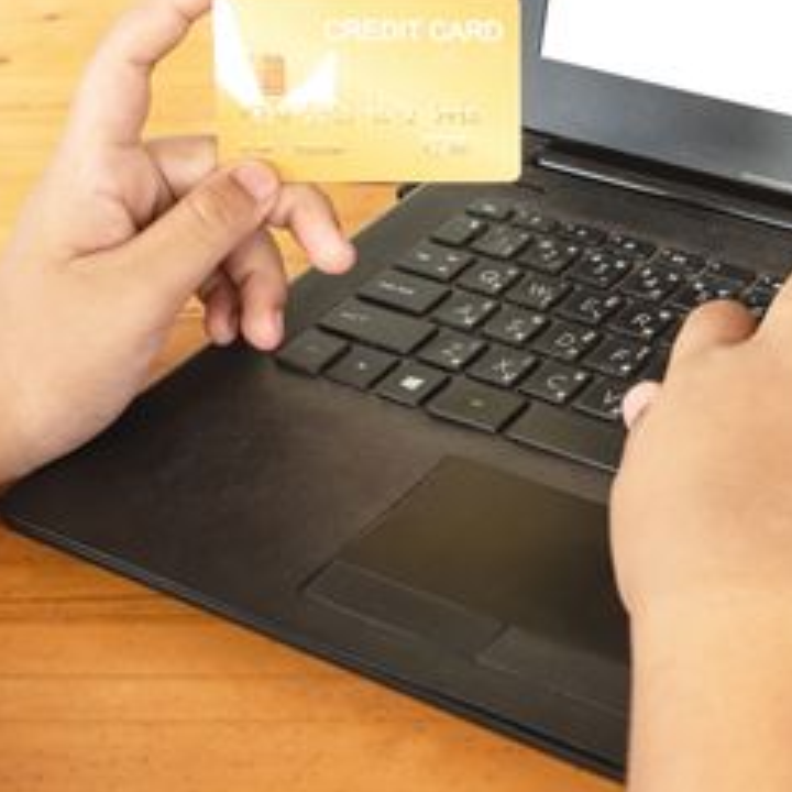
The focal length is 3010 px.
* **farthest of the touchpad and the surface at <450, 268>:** surface at <450, 268>
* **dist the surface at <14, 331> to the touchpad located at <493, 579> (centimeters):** 15.9
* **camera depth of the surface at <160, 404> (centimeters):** 83.3
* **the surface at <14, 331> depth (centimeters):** 81.8
